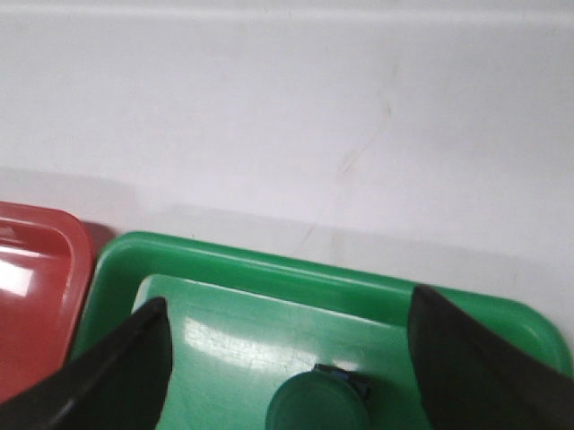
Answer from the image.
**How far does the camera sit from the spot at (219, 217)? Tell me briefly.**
27.5 centimetres, roughly.

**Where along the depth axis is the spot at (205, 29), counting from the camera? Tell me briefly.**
About 32.4 centimetres.

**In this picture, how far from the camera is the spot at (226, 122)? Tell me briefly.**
Close to 29.7 centimetres.

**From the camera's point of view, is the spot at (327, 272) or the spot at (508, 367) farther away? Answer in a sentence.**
The spot at (327, 272), it's more distant.

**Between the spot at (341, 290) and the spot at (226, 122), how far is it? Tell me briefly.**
roughly 14.1 centimetres

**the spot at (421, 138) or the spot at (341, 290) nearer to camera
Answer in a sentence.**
The spot at (341, 290) sits closer.

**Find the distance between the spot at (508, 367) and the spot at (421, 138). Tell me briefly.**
approx 20.2 centimetres

